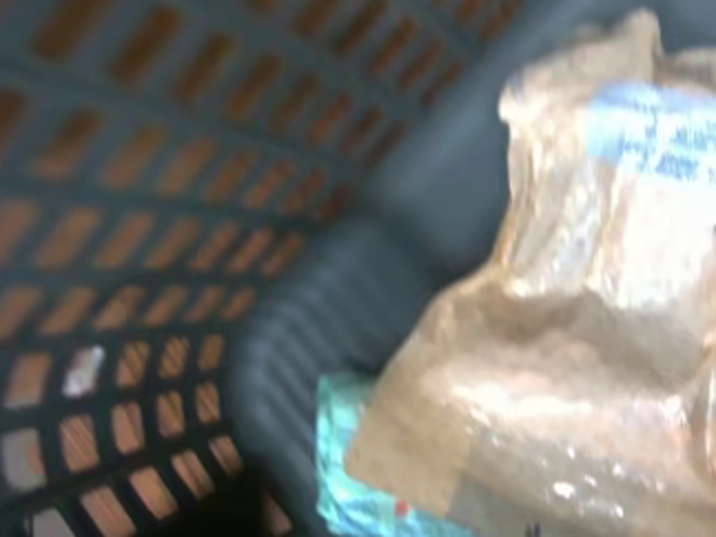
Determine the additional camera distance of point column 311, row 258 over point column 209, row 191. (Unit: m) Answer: 0.084
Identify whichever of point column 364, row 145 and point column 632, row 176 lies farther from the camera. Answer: point column 364, row 145
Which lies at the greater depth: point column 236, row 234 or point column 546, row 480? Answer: point column 236, row 234
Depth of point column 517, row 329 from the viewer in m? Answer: 0.271
